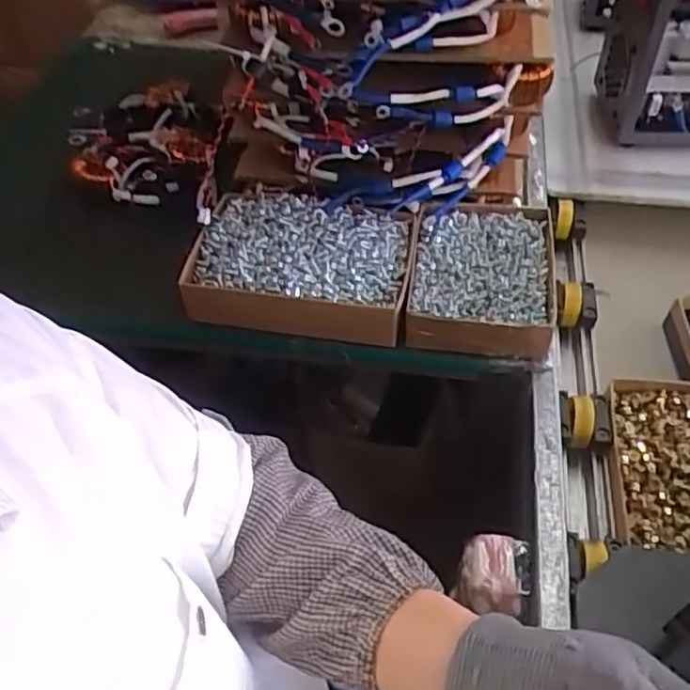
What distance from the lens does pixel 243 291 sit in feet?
2.02

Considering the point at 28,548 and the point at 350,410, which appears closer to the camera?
the point at 28,548

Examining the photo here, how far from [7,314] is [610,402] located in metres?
0.51

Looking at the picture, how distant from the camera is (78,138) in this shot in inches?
29.89

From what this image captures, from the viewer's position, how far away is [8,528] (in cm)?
25.8

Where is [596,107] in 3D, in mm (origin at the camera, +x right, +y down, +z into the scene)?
(328, -310, 872)

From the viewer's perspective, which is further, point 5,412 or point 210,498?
point 210,498

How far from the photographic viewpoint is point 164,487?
35.2 centimetres

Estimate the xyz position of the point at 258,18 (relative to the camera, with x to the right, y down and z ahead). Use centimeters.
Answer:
(-7.8, -29.1, 59.6)

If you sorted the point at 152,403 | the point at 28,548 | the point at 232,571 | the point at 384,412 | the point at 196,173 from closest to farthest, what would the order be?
the point at 28,548
the point at 152,403
the point at 232,571
the point at 196,173
the point at 384,412

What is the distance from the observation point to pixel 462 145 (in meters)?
0.66

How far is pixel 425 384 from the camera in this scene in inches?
39.07

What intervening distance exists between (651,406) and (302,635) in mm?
413

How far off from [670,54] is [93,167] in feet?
2.37

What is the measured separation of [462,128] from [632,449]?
0.33 m

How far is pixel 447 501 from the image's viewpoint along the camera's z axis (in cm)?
93.4

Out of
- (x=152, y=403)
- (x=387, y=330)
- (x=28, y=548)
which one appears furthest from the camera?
(x=387, y=330)

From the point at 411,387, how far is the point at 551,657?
71.3 cm

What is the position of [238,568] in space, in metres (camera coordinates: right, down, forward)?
(-0.064, 0.134, 0.402)

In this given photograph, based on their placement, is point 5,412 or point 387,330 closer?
point 5,412

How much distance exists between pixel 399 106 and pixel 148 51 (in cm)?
58.3

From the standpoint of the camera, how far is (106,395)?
0.33m

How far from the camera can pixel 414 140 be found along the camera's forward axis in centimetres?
67.0
